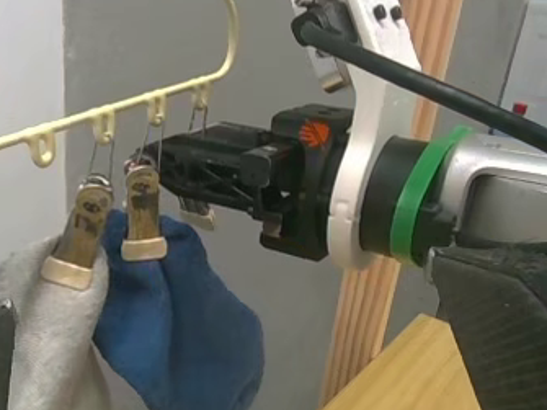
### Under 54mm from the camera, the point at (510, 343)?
no

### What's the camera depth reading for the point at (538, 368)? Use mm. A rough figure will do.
80mm

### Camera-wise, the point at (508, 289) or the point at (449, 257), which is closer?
the point at (508, 289)

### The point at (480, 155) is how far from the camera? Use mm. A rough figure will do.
241mm

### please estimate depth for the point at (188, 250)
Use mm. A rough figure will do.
270mm

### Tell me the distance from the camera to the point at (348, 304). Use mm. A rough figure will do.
566mm

